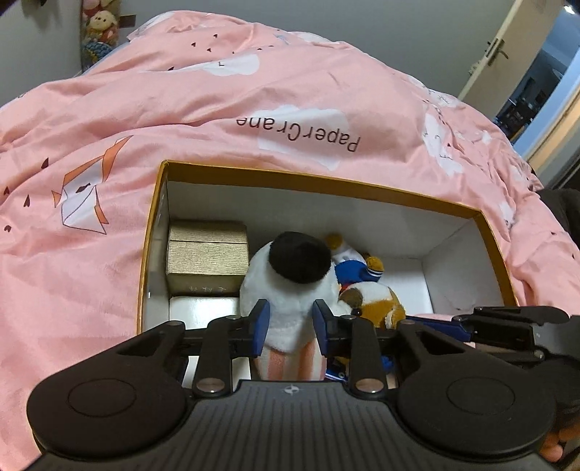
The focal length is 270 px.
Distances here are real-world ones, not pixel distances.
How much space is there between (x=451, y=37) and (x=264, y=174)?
2035mm

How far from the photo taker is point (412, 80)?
0.792m

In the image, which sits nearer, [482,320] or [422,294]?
[482,320]

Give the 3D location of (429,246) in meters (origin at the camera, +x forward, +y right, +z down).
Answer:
(0.290, 0.164, 0.006)

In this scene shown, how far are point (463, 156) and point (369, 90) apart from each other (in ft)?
1.301

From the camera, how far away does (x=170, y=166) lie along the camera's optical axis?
14.2 centimetres

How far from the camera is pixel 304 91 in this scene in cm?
35.2

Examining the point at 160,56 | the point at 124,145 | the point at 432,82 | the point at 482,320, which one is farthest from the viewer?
the point at 432,82

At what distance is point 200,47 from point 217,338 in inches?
21.70

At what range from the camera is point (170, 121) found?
28.3 cm

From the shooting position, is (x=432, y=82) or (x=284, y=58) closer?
(x=284, y=58)

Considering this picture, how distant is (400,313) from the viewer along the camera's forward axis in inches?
7.45

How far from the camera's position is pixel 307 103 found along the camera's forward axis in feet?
1.129

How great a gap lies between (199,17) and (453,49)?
1701 millimetres

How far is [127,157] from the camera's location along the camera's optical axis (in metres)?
0.233

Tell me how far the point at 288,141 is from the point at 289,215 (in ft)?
0.577

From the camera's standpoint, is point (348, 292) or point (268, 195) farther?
point (348, 292)

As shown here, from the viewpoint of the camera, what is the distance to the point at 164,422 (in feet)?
0.142

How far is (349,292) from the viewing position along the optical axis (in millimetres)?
204

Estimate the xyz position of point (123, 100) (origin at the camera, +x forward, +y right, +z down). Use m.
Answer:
(0.252, -0.205, -0.173)

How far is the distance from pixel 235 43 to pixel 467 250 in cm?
61.4

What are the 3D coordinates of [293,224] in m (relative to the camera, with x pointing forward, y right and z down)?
(0.213, 0.002, -0.013)

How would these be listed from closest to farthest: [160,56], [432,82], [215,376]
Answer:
[215,376] < [160,56] < [432,82]
